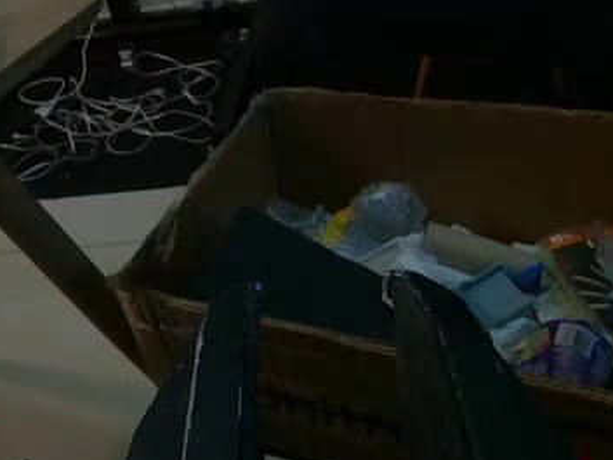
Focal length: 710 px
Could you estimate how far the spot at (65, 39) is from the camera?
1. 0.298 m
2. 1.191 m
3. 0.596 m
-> 3
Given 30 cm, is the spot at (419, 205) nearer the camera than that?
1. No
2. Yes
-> 1
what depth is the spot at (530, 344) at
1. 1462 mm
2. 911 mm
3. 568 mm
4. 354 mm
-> 3
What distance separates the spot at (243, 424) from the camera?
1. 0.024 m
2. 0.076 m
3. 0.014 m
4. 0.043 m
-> 2
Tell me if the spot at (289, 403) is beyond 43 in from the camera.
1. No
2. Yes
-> 1
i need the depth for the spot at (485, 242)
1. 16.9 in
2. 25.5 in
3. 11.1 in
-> 2
